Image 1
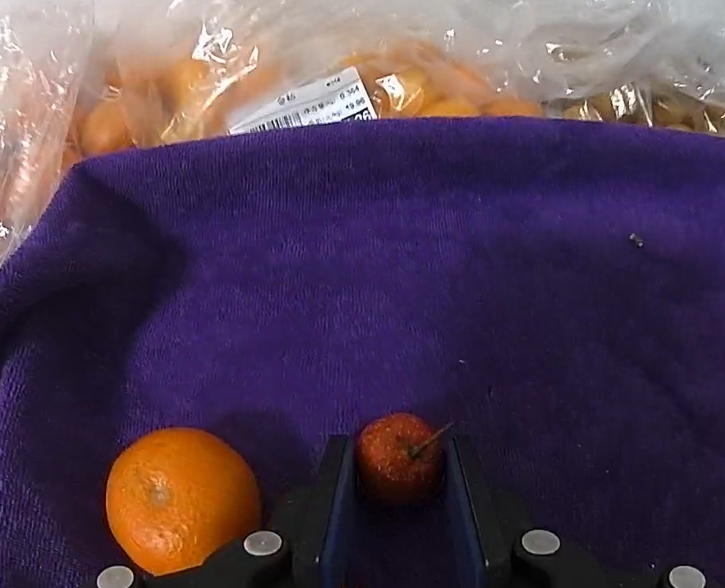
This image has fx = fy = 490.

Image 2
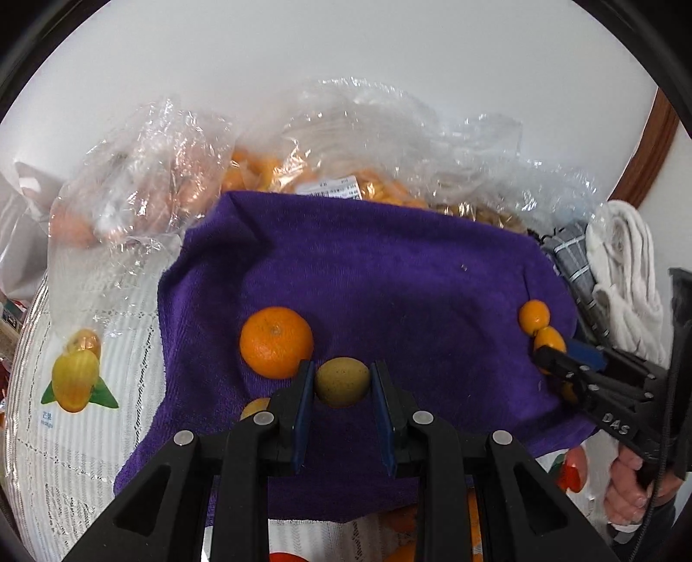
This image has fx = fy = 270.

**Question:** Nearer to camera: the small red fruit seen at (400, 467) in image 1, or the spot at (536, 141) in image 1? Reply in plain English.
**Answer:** The small red fruit seen at (400, 467) in image 1 sits closer.

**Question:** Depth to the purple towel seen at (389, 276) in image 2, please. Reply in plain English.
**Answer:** About 209 millimeters.

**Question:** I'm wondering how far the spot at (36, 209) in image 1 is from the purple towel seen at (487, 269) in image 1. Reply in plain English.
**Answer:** Close to 168 millimeters.

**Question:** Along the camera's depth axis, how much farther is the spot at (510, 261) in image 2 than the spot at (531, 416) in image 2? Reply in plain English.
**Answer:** Just about 96 millimeters.

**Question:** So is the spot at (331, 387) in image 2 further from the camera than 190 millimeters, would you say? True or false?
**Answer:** False.

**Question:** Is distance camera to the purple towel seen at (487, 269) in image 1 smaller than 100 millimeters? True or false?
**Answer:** False.

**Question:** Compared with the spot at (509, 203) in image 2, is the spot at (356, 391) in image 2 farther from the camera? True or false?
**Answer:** False.

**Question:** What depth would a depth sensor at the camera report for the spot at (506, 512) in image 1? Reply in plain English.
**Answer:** The depth is 83 millimeters.

